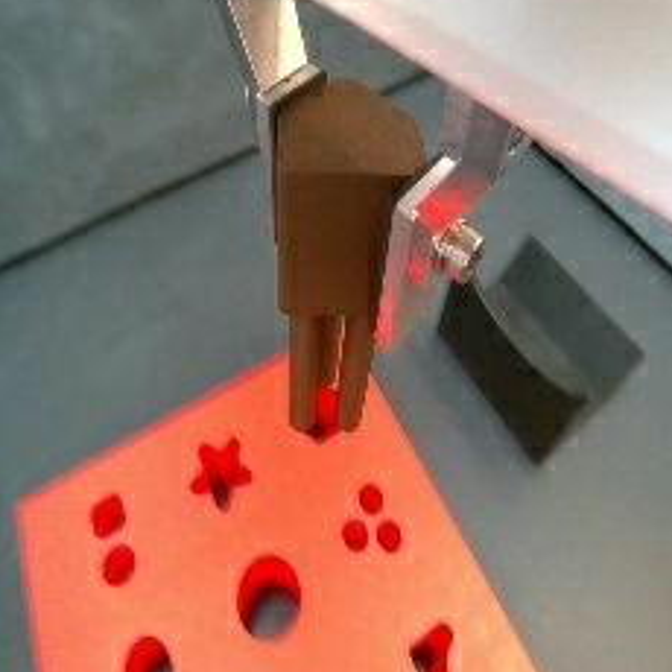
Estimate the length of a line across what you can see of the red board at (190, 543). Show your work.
True span ≈ 25.8 cm
Edge pixels: (21, 543), (463, 543)
Span in pixels = 463 - 21 = 442 px
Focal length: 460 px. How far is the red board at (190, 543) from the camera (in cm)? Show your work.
Distance = focal length · true span / span in pixels = 460 · 25.8 / 442 = 26.9 cm
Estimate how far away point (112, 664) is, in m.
0.24
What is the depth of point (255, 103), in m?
0.13
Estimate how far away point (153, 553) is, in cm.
26.3
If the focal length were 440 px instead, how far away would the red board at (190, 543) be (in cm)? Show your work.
Distance = focal length · true span / span in pixels = 440 · 25.8 / 442 = 25.7 cm
